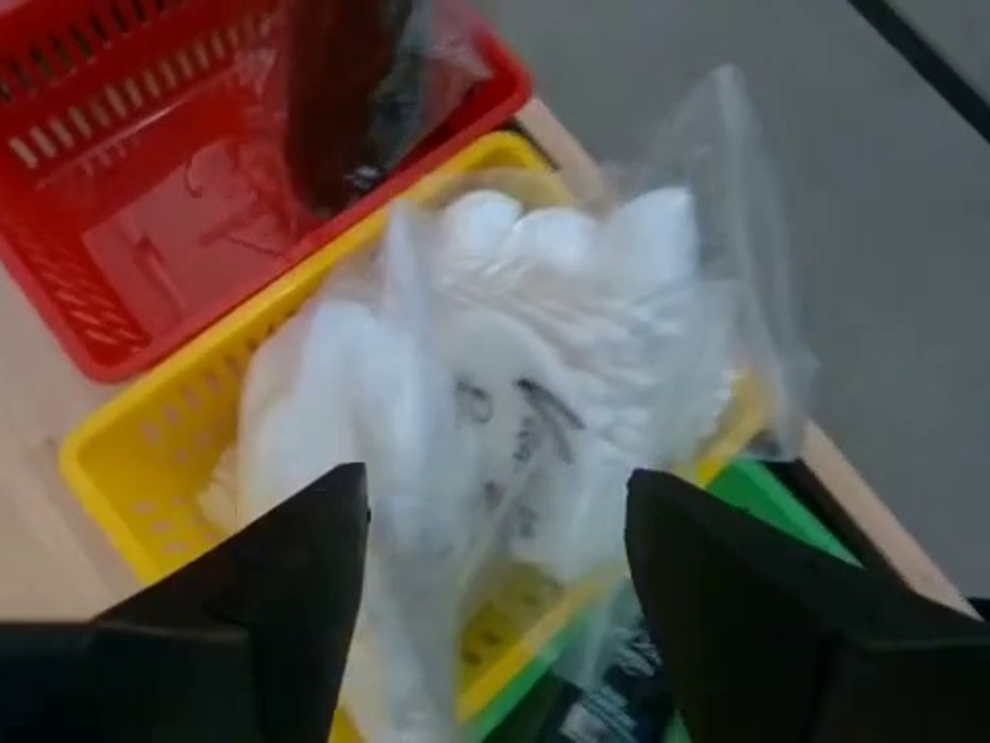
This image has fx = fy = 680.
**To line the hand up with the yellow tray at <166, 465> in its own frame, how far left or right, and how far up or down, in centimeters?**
8.5 centimeters to the left / 3.3 centimeters down

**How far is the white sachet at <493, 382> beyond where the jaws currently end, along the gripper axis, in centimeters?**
4.3 centimeters

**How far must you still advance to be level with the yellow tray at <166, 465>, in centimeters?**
6.9 centimeters

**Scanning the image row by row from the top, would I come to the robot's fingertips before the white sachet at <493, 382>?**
no

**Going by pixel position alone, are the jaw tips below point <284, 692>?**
no

